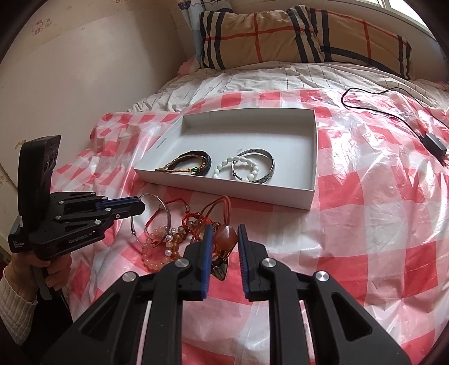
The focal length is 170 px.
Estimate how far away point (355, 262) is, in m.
0.119
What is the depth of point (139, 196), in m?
0.279
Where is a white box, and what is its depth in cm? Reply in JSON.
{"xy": [286, 132], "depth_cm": 28.2}
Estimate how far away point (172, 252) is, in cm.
18.6
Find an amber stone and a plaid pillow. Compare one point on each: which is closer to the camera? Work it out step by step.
Amber stone: pixel (225, 237), depth ≈ 11.4 cm
Plaid pillow: pixel (236, 40), depth ≈ 62.2 cm
Compare the depths: 11.4 < 62.2
Closer: amber stone
